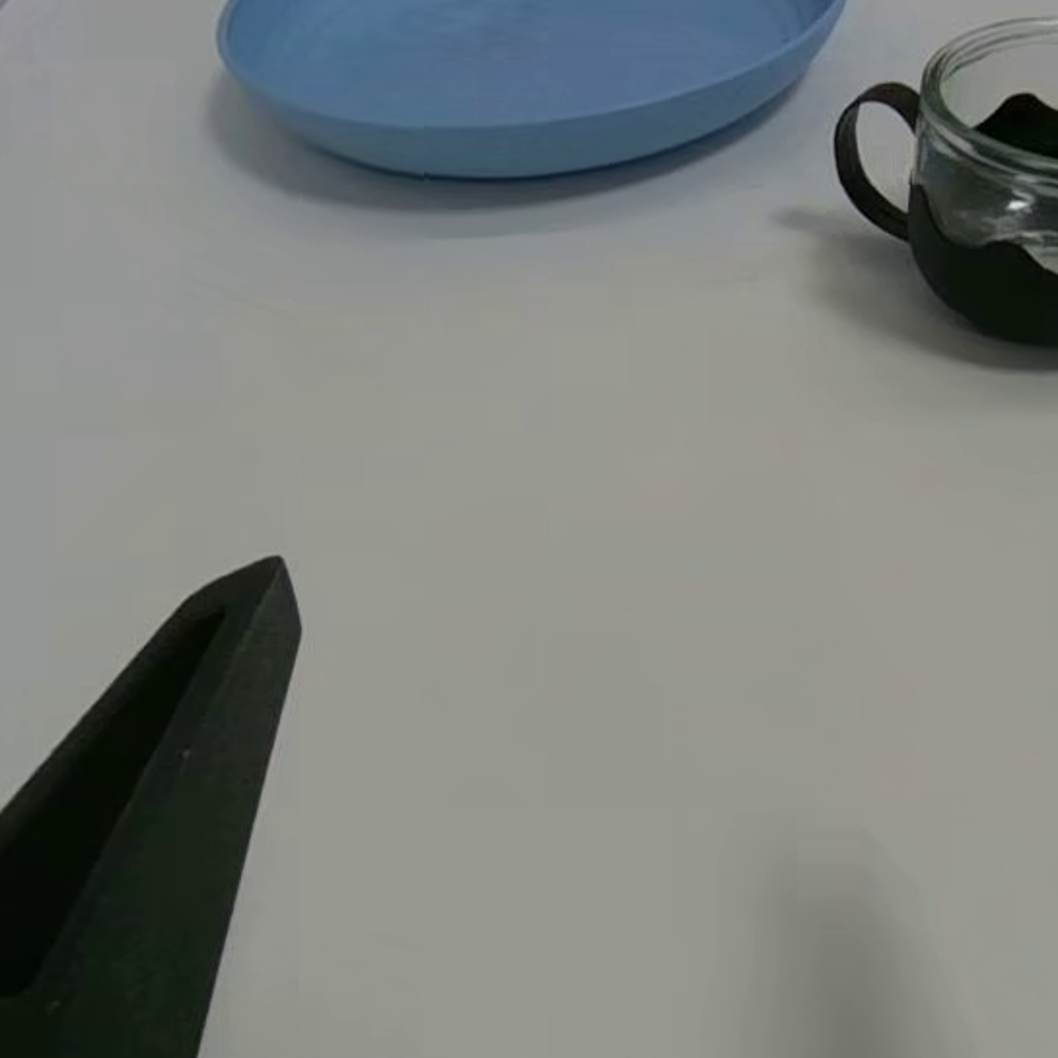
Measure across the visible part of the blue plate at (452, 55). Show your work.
Actual size ≈ 18.8 cm
Opposite edges: (222, 57), (813, 57)
Size in the image = 813 - 222 = 591 px
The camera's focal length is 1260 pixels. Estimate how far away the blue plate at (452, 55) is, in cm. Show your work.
Distance = focal length × actual size / size in the image = 1260 × 18.8 / 591 = 40.1 cm
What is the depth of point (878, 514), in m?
0.26
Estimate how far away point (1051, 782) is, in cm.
21.4
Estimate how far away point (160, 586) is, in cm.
26.3
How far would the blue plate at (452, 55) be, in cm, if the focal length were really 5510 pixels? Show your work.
Distance = focal length × actual size / size in the image = 5510 × 18.8 / 591 = 175.3 cm
